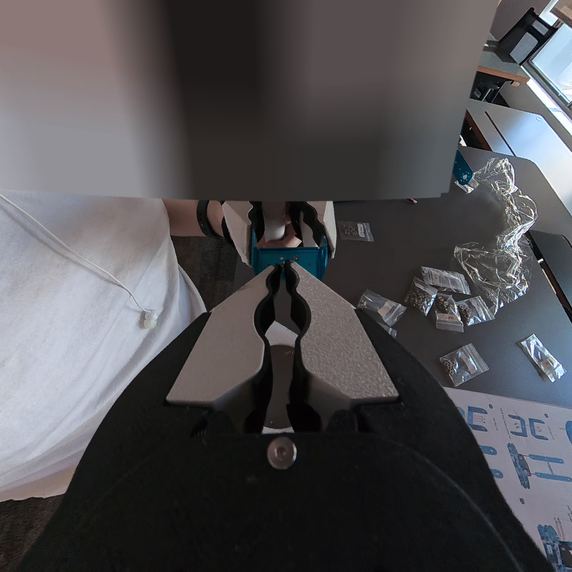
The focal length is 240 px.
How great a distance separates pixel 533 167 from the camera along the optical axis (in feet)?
2.11

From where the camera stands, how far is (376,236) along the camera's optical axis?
0.43 meters

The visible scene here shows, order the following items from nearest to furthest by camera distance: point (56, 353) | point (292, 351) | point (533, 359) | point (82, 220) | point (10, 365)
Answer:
point (10, 365) < point (56, 353) < point (82, 220) < point (292, 351) < point (533, 359)

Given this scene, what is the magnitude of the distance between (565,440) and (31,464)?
60.0 centimetres

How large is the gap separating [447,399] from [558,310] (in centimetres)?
56.8

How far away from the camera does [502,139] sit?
162.7 cm

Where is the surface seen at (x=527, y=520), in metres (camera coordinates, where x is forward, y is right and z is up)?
(0.262, 0.263, -0.255)

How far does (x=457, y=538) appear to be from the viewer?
1.56 inches

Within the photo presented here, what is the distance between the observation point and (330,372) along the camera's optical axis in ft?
0.23

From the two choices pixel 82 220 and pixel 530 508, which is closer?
pixel 82 220

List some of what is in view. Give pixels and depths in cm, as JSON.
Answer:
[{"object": "bench", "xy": [411, 256], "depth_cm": 42.3}, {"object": "printed sheet", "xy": [523, 458], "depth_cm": 29.6}]

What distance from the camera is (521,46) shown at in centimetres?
219.1

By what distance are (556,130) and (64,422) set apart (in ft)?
15.70

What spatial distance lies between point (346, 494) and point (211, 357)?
0.165ft

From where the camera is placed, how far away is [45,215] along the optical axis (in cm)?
17.2

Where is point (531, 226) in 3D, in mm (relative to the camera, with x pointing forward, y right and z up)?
(525, 536, 129)

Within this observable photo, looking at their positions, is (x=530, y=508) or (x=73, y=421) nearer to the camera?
(x=73, y=421)

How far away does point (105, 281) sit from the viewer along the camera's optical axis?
21.0 cm
